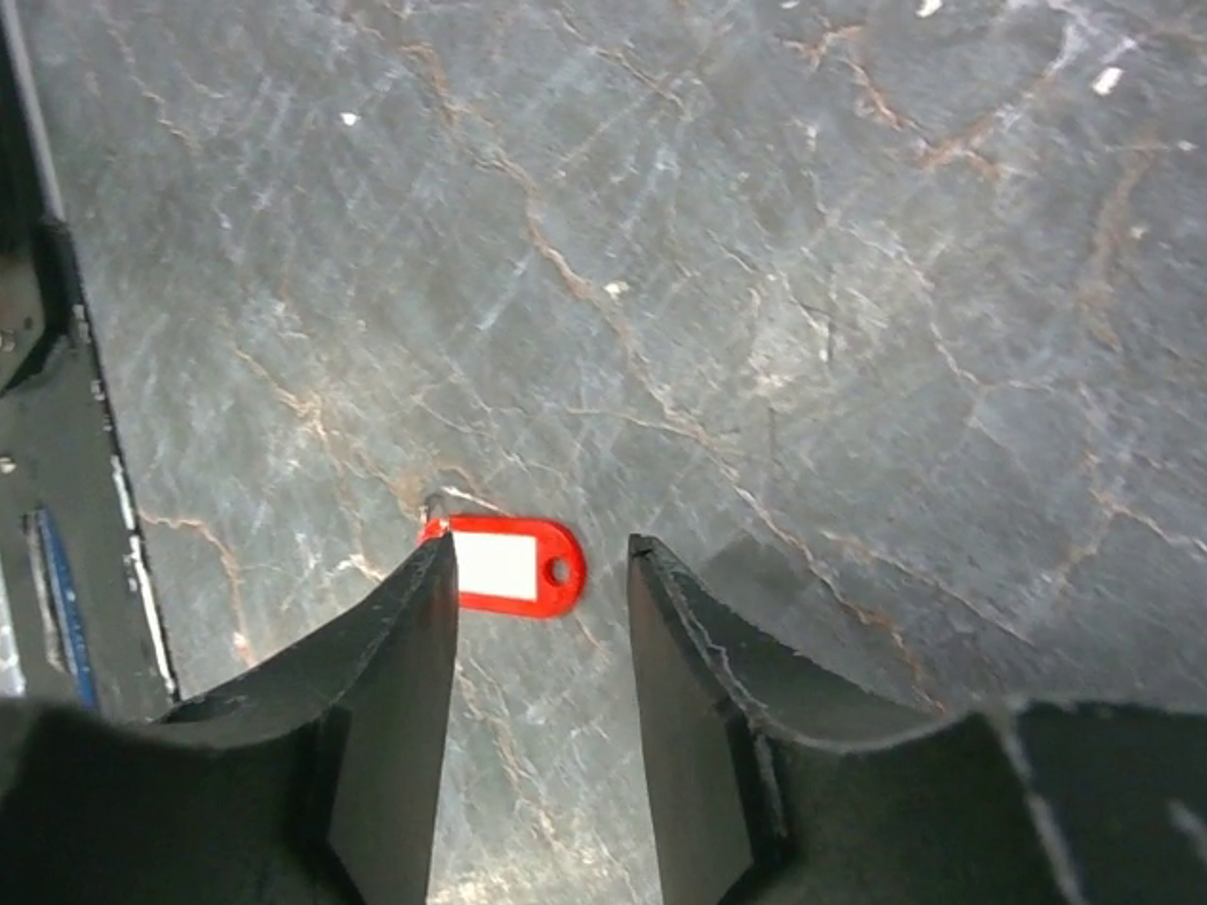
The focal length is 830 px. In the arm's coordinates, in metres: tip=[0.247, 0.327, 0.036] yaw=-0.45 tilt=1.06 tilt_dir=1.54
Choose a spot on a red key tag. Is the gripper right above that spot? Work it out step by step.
Red key tag: pixel (522, 566)
Going straight down, the gripper lands at: (622, 544)
Gap right in the picture ~ -0.025 m
Gap up in the picture ~ -0.005 m
Picture right, in the arm's axes = (cos(yaw), sin(yaw)) = (cos(-0.45), sin(-0.45)) = (0.900, -0.435)
Picture up, in the arm's axes = (-sin(yaw), cos(yaw)) = (0.435, 0.900)
Move = gap right * picture right + gap up * picture up = -0.025 * (0.900, -0.435) + (-0.005) * (0.435, 0.900) = (-0.025, 0.006) m
Goal = tip + move = (0.247, 0.327) + (-0.025, 0.006) = (0.222, 0.333) m
Distance to move = sqrt((-0.025)**2 + 0.006**2) = 0.026 m
Lined up (within 0.02 m)? 0.026 >= 0.02, so no
